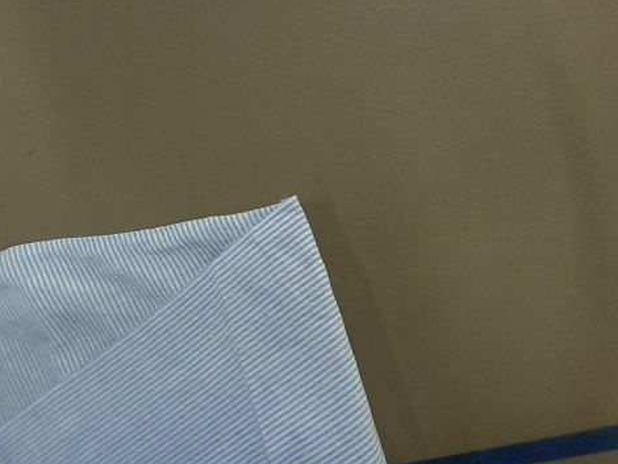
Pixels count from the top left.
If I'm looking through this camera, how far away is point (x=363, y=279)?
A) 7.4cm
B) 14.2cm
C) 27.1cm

C) 27.1cm

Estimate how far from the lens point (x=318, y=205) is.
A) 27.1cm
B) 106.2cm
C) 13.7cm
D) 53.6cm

A) 27.1cm

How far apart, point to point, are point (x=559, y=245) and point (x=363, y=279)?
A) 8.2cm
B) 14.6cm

A) 8.2cm

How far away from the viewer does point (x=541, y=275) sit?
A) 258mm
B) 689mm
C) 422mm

A) 258mm

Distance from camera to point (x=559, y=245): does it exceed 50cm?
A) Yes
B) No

B) No

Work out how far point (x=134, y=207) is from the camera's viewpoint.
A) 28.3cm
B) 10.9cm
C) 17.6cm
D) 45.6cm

A) 28.3cm

